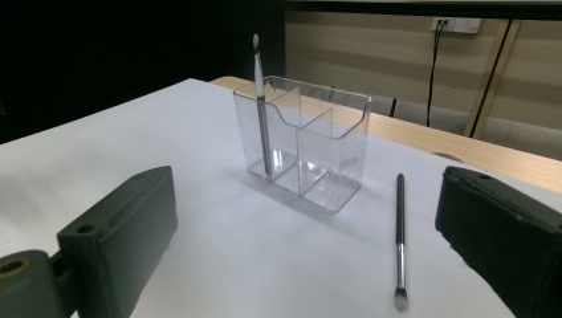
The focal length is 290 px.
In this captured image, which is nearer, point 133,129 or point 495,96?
point 133,129

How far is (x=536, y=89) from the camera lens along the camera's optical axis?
1098 mm

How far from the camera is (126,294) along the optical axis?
6.4 centimetres

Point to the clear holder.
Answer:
(325,159)

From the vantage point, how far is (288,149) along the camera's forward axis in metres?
0.28

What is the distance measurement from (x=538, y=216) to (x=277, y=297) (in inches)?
7.54

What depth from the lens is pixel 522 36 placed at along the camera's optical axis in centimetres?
105.2

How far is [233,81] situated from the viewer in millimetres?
692

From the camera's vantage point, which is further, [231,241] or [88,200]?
[88,200]

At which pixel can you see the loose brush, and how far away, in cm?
[400,225], 25.5 cm

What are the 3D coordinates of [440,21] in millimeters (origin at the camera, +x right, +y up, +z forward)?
(654, 557, 1166)

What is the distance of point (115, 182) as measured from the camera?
353 mm

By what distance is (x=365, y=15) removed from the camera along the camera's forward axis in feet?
4.43

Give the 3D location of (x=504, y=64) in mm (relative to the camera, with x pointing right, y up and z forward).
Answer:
(878, 369, 1120)

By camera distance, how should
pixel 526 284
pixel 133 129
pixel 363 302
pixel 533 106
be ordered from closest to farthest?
pixel 526 284
pixel 363 302
pixel 133 129
pixel 533 106

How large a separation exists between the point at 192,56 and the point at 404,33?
0.93 metres

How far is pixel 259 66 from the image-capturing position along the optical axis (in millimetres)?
255

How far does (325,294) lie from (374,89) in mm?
1444

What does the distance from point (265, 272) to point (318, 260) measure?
0.04 meters
